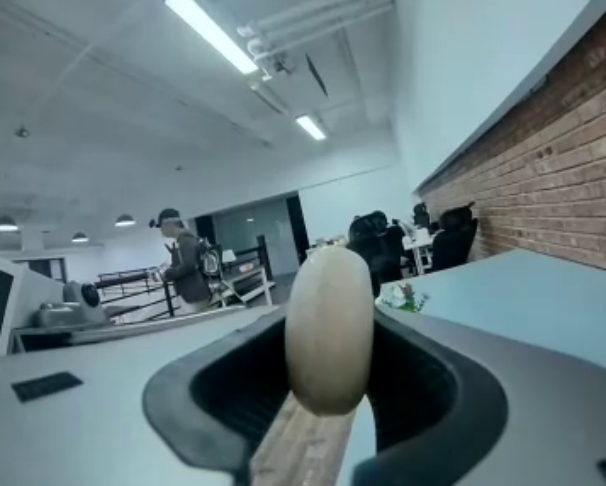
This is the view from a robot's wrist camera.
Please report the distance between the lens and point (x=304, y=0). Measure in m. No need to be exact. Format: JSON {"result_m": 1.7}
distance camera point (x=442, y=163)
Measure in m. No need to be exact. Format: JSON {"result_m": 1.9}
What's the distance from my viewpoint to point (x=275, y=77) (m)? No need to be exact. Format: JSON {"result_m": 2.4}
